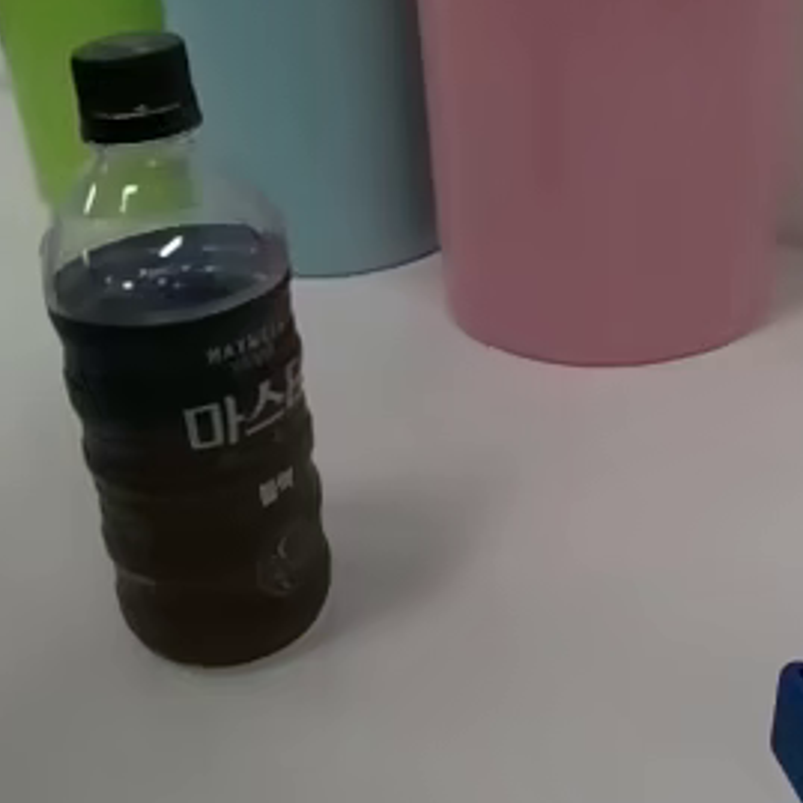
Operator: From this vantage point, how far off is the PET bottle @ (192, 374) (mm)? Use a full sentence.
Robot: The PET bottle @ (192, 374) has a depth from the camera of 305 millimetres.
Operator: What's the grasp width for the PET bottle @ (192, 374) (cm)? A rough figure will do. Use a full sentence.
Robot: Width-wise, the PET bottle @ (192, 374) comes in at 6 centimetres.
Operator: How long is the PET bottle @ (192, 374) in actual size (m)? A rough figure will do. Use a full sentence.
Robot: The actual length of the PET bottle @ (192, 374) is close to 0.18 metres.
